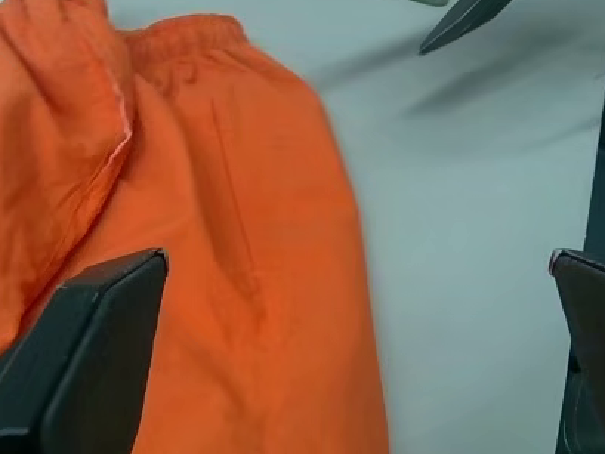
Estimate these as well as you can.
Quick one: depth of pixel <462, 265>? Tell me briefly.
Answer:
The camera is 28.4 centimetres from pixel <462, 265>.
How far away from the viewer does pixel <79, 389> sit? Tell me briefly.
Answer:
Its depth is about 6.6 centimetres.
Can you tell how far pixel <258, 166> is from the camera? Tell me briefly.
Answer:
31.5 centimetres from the camera.
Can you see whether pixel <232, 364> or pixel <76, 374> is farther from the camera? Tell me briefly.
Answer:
That would be pixel <232, 364>.
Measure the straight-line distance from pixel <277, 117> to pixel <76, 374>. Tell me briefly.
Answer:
About 29.1 centimetres, straight-line.
